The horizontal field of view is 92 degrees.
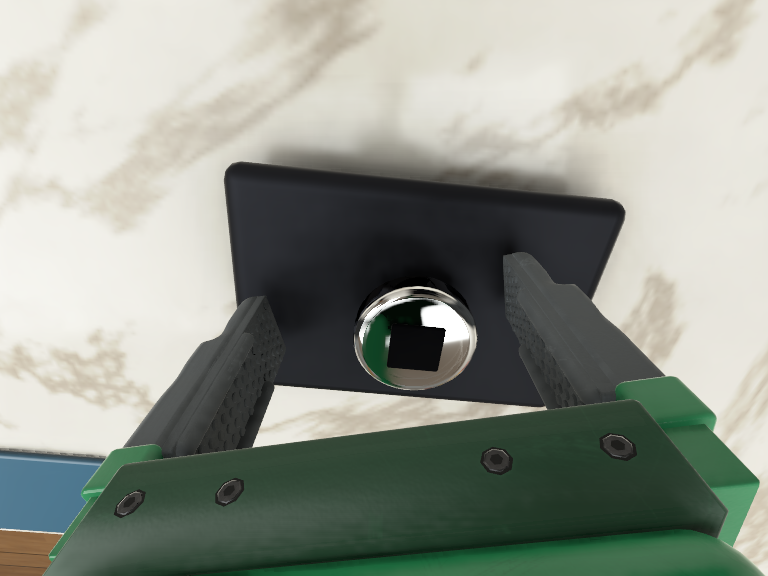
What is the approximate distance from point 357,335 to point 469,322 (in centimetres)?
4.2

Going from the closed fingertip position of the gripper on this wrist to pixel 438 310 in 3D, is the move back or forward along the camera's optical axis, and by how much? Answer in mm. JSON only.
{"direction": "back", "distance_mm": 21}

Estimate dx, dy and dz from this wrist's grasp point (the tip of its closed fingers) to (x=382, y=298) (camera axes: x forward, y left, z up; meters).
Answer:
(-0.020, 0.002, 0.003)

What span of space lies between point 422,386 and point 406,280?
0.147 feet

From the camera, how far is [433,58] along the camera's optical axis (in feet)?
0.49

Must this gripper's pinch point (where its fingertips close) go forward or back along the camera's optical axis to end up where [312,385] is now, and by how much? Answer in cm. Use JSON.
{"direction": "forward", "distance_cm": 3.3}

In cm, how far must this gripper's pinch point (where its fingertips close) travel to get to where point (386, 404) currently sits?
10.7

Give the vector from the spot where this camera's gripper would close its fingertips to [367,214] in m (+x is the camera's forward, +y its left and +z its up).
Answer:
(-0.009, 0.008, 0.036)

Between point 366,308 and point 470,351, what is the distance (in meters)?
0.04

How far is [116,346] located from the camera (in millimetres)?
219

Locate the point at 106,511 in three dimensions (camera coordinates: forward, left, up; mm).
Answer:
(62, 46, -37)

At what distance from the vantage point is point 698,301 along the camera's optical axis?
198 millimetres

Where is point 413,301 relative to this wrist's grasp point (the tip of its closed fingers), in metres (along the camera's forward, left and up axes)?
(-0.022, -0.009, 0.002)

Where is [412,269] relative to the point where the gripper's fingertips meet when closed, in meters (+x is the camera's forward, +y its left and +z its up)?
(0.002, -0.011, 0.015)

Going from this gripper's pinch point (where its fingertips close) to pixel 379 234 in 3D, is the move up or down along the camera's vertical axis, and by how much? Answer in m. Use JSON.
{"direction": "up", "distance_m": 0.028}

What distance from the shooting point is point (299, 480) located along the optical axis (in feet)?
0.20

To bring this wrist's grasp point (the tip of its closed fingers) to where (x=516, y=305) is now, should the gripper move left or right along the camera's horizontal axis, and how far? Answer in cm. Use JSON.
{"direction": "right", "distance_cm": 4.7}

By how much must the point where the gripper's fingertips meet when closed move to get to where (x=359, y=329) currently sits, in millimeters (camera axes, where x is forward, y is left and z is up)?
(-15, 10, -8)

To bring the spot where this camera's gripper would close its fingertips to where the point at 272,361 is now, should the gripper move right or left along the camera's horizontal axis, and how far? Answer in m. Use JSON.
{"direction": "left", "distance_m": 0.045}

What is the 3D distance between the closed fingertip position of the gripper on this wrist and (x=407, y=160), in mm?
67
